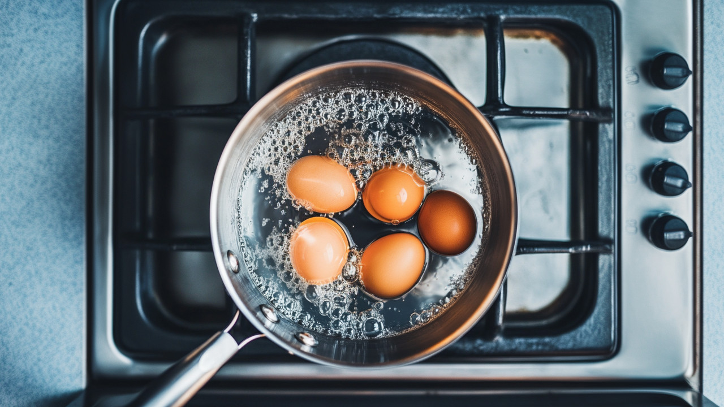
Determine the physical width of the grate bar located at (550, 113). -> Approximately 0.8 cm
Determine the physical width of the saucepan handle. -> Approximately 2.2 cm
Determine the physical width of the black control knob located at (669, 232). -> Approximately 3.5 cm
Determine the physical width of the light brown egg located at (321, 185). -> Approximately 4.5 cm
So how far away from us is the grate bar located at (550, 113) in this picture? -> Approximately 43.0 cm
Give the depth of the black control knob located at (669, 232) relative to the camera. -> Approximately 43.1 cm
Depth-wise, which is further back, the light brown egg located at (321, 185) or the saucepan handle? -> The light brown egg
